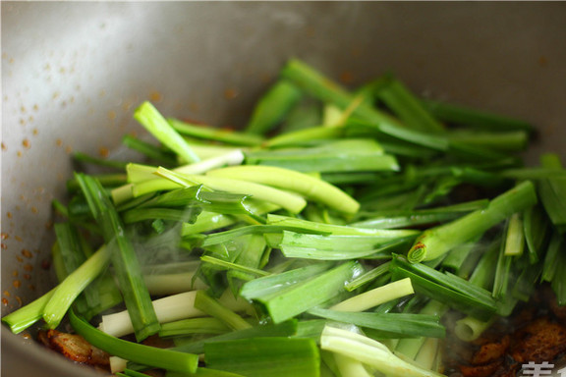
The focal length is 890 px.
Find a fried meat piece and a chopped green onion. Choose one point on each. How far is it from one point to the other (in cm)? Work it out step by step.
Fried meat piece: pixel (74, 348), depth ≈ 30.0 cm
Chopped green onion: pixel (386, 361), depth ≈ 28.1 cm
Offset in the image plane ≈ 10.4 cm
Depth offset = 30.0 − 28.1 = 1.9 cm
Total distance = √(offset in the image plane² + depth offset²) = √(10.4² + 1.9²) = 10.6 cm
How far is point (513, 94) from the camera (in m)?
0.392
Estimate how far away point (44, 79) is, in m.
0.350
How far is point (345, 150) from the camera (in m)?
0.353
